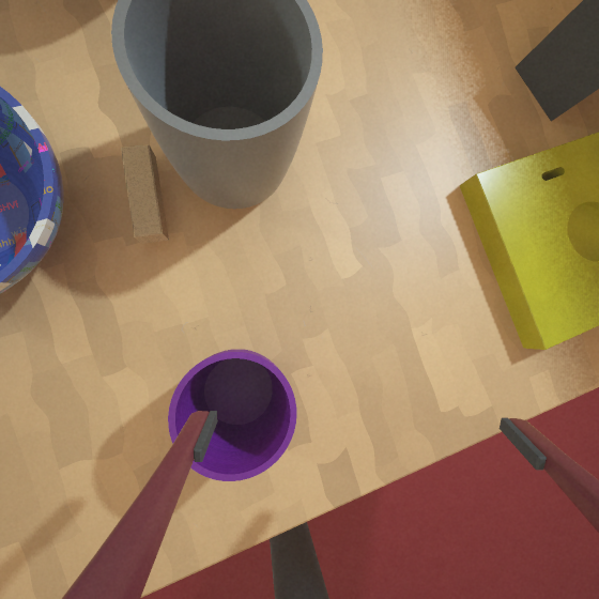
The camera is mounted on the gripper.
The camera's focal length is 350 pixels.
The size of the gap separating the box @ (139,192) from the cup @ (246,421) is 75mm.
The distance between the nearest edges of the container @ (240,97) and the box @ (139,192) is 10mm.
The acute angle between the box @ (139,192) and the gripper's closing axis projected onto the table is 78°.
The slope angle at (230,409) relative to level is 0°.
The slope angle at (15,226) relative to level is 0°.
